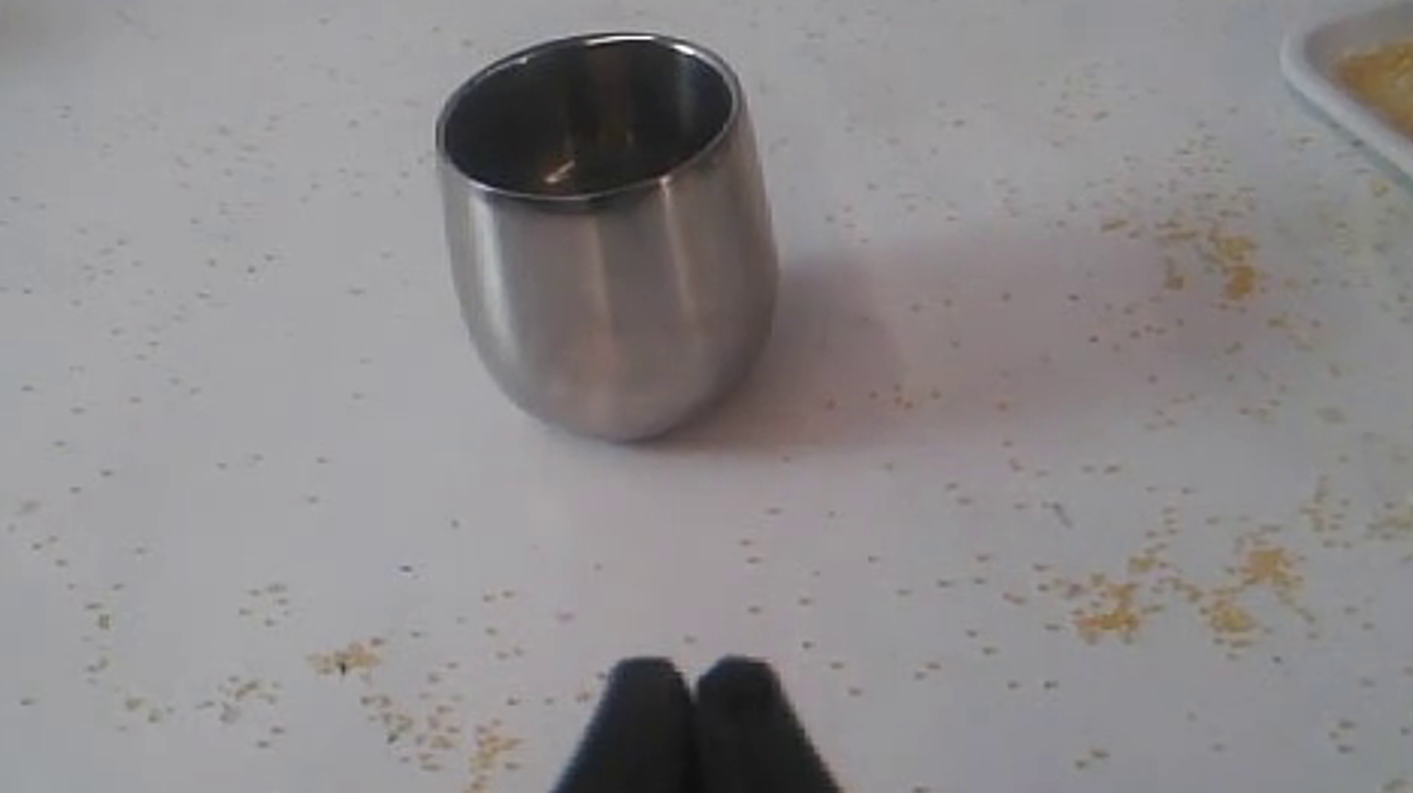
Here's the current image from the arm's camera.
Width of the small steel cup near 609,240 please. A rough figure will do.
3 inches

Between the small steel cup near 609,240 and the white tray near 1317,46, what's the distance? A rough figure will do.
10 inches

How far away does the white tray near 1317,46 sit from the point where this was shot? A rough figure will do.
17 inches

